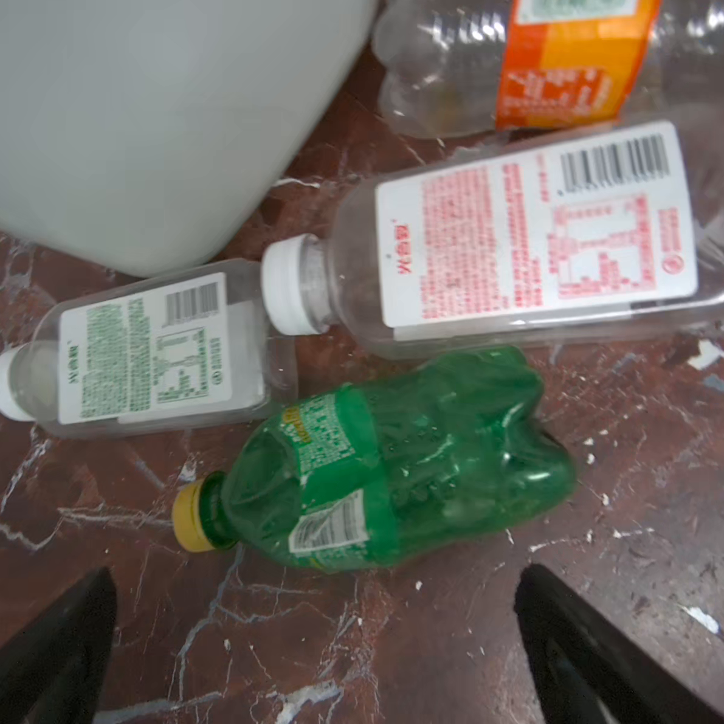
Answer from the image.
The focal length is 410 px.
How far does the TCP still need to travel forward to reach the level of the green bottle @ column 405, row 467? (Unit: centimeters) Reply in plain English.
The green bottle @ column 405, row 467 lies ahead of the gripper tips, along the gripper axis, by 4.7 cm.
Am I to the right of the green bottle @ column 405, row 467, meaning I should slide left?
no
